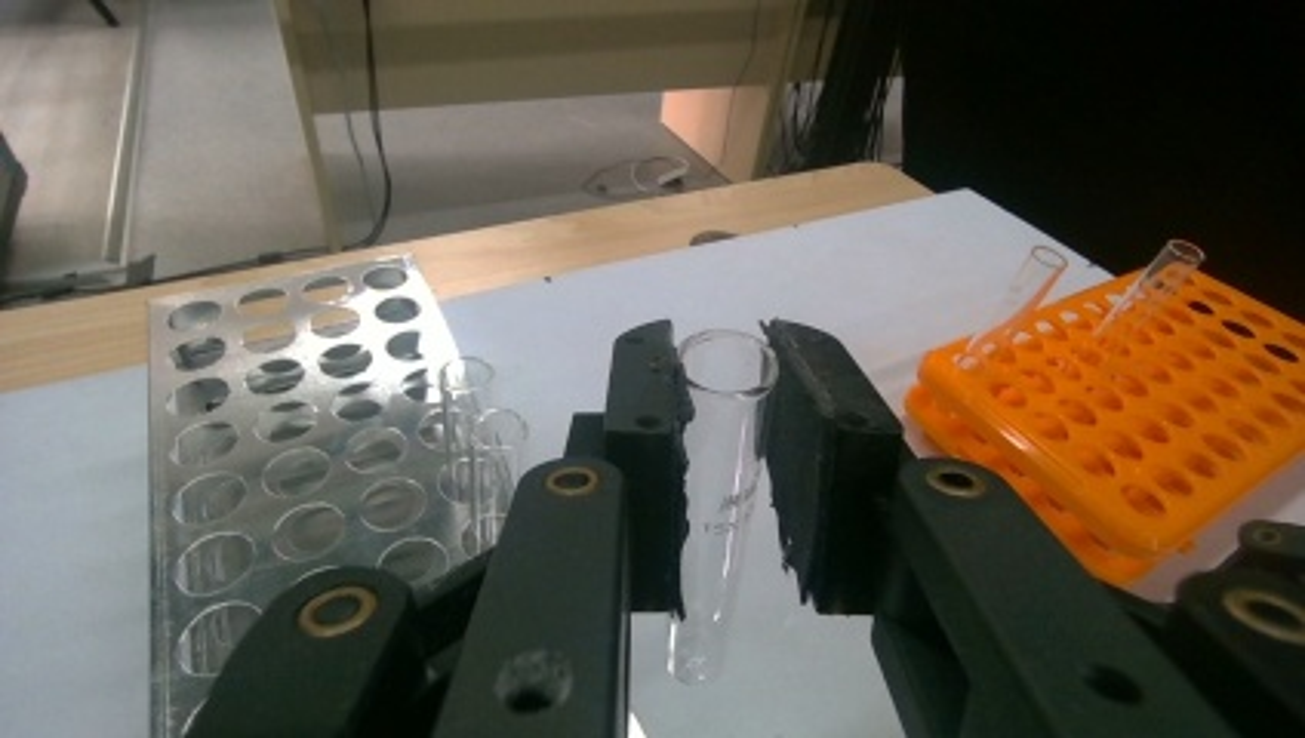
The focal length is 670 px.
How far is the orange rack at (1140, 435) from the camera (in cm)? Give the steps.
True size ≈ 13.1 cm
Edges: (1053, 306), (1220, 508)
Apparent size = √((1220 - 1053)² + (508 - 306)²) = 262 px
Distance from the camera = focal length · true size / apparent size = 670 · 13.1 / 262 = 33.5 cm
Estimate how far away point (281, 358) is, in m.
0.242
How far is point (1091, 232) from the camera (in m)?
1.087
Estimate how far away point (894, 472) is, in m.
0.078
